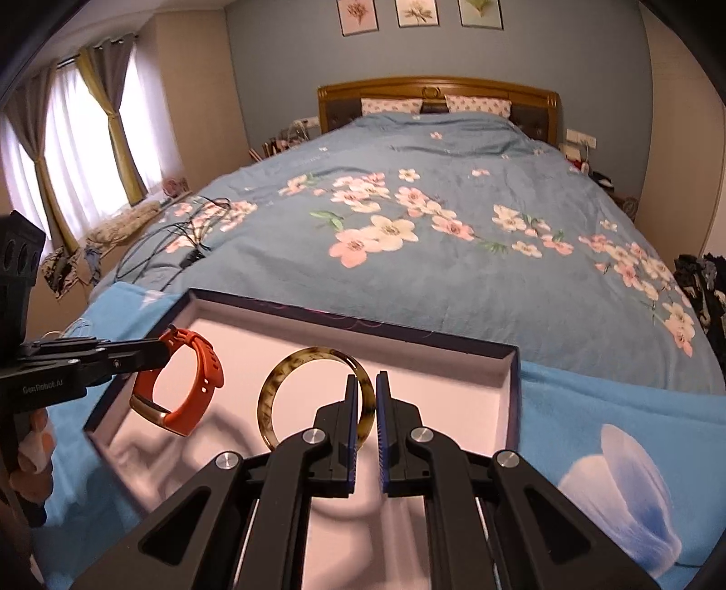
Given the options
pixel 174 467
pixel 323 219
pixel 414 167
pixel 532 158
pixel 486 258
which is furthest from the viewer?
pixel 532 158

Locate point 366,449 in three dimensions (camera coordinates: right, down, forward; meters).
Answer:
(0.001, 0.082, 0.155)

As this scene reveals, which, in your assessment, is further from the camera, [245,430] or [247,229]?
[247,229]

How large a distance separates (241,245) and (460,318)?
1.300ft

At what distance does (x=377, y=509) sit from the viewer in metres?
0.126

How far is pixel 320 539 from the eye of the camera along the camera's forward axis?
0.114 meters

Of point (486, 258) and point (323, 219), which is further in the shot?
point (323, 219)

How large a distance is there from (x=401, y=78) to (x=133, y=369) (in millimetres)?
2188

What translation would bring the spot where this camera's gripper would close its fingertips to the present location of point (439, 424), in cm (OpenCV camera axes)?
(4.5, 3.1, 2.9)

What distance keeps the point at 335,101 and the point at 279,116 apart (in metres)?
0.648

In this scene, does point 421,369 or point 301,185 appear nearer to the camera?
point 421,369

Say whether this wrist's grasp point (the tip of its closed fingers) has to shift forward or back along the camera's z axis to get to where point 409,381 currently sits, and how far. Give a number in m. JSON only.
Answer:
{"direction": "forward", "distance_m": 0.054}

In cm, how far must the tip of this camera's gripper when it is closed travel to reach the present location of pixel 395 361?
6.6

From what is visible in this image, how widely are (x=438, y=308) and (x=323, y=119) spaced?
221.6 cm

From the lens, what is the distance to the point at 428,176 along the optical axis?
2.336ft

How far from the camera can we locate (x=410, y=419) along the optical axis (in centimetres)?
9.1

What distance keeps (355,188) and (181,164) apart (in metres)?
2.137

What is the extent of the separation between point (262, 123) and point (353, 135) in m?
1.443

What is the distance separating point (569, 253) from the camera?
17.01 inches

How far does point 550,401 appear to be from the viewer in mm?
152

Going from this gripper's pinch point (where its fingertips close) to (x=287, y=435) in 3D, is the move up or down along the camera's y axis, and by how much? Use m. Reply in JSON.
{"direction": "down", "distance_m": 0.041}

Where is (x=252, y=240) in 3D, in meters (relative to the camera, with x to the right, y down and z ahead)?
(-0.206, -0.136, 0.471)

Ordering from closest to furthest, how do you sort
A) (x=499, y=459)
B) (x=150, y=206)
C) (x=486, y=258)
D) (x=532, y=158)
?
(x=499, y=459) < (x=486, y=258) < (x=532, y=158) < (x=150, y=206)

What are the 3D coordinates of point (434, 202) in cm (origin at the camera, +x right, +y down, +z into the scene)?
(16.3, -26.2, 60.0)

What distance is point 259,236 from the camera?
0.474 meters

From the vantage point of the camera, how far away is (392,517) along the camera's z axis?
12.1cm

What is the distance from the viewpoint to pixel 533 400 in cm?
15.6
